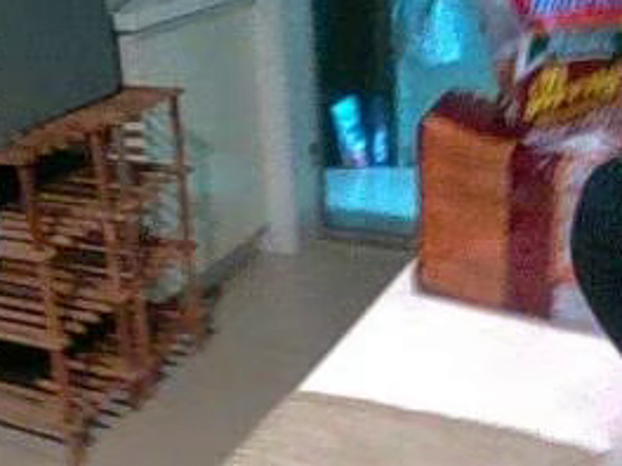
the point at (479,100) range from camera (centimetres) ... 60
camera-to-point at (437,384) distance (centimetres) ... 54
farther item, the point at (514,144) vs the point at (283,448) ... point at (514,144)
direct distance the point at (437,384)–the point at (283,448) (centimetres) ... 10
